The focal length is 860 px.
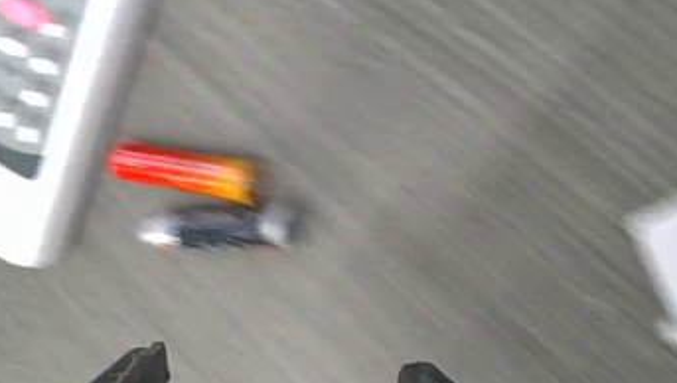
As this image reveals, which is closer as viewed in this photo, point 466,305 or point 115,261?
point 466,305

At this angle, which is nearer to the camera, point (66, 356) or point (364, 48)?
point (364, 48)

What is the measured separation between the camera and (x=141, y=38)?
232 mm

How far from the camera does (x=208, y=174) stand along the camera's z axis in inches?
8.39

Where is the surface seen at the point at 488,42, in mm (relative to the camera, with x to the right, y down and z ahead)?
(32, -32, 191)

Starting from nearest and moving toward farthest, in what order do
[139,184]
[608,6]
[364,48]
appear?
1. [608,6]
2. [364,48]
3. [139,184]

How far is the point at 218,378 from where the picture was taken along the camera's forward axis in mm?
227

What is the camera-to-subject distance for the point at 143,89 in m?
0.234

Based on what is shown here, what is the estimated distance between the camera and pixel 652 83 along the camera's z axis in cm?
17.6

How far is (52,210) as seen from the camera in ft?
0.766

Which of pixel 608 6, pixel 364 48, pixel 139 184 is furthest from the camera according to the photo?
pixel 139 184

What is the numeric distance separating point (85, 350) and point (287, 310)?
0.072 meters

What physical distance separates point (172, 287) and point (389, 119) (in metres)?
0.078

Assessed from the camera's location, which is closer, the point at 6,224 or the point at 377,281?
the point at 377,281

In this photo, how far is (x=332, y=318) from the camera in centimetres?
21.0

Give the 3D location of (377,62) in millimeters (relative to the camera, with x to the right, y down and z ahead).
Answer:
(9, -29, 202)

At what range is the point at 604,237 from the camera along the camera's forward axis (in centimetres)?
18.1

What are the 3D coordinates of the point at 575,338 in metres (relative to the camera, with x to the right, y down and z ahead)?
(0.051, 0.032, 0.184)

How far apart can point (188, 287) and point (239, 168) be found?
4.0 centimetres

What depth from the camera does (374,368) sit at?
20.6cm

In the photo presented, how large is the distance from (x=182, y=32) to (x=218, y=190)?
0.045 m

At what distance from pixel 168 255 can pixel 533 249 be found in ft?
0.327

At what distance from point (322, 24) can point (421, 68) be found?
27 millimetres
